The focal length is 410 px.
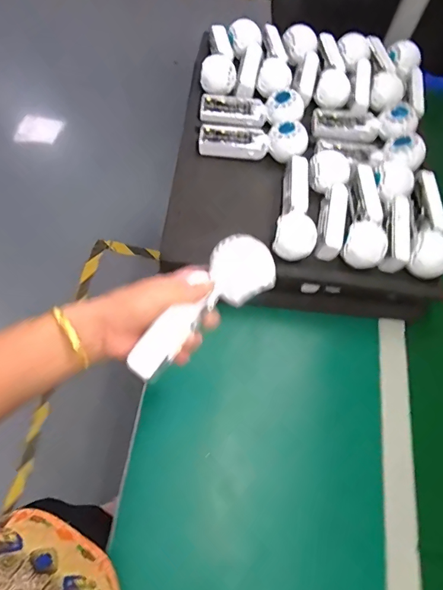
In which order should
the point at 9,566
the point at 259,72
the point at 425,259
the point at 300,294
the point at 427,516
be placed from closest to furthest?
the point at 9,566
the point at 427,516
the point at 425,259
the point at 300,294
the point at 259,72

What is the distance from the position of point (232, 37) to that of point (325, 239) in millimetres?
461

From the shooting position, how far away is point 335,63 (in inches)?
30.03

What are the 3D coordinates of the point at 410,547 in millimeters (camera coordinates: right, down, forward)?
(242, 324, 531)

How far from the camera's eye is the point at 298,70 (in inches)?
30.04

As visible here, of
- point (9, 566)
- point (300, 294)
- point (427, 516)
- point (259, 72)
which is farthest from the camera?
point (259, 72)

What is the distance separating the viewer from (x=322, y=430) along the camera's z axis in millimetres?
591

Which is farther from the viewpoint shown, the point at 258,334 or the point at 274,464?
the point at 258,334

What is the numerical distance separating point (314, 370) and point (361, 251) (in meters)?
0.190

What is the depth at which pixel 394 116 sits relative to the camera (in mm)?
704

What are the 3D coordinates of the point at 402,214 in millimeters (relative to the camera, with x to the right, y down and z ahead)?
(267, -118, 613)

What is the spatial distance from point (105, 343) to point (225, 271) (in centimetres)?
13.0

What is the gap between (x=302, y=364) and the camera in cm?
62.9

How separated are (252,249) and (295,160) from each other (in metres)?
0.303

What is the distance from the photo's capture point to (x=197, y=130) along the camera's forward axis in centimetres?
69.6

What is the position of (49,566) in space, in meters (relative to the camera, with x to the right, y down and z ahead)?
(-0.167, 0.263, 0.401)

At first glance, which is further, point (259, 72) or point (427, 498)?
point (259, 72)

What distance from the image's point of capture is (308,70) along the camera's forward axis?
0.747m

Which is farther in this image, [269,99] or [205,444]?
[269,99]

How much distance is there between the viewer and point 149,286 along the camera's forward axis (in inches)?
14.93

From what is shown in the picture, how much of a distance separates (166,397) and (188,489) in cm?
12.8

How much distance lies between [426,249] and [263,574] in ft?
1.590

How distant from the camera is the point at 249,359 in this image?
622 mm
